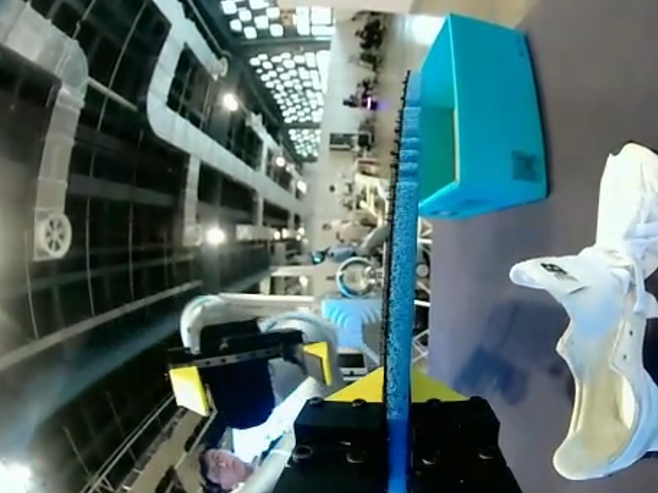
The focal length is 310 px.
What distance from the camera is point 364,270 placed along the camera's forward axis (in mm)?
3319

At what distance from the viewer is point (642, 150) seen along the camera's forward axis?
135 millimetres

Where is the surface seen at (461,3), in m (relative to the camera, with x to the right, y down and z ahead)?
(1.179, -2.600, 2.211)

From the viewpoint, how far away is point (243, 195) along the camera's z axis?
7878 mm

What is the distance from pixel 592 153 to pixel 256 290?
7.748 metres

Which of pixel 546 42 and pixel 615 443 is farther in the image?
pixel 546 42

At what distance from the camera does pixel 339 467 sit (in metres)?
0.059

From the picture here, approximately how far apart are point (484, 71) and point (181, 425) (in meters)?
7.177

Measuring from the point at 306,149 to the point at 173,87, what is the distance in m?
3.831

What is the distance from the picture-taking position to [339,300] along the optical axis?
131.02 inches

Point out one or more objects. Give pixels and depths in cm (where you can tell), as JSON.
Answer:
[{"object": "teal box", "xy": [489, 120], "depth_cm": 33.8}, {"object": "insole", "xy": [400, 265]}]

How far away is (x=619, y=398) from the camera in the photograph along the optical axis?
13.8 centimetres

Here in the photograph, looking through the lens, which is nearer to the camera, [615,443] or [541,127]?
[615,443]

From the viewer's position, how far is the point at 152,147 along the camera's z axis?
4.776 m

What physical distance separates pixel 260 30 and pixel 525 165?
7891 mm

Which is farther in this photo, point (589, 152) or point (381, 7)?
point (381, 7)

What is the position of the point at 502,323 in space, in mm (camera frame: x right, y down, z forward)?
(299, 137, 456)

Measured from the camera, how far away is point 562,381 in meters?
0.278
